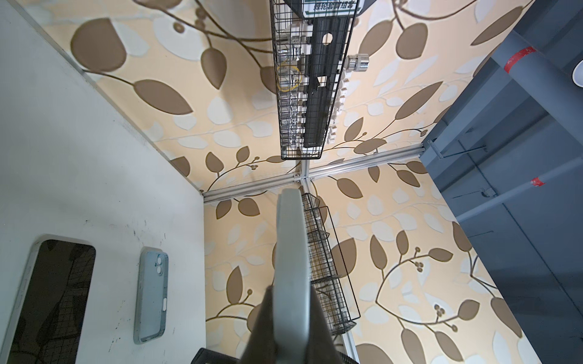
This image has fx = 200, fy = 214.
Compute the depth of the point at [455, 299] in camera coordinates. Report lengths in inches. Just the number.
25.8

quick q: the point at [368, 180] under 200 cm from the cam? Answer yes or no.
yes

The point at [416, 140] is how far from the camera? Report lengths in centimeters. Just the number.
85.8

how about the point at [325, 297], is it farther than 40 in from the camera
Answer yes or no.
no

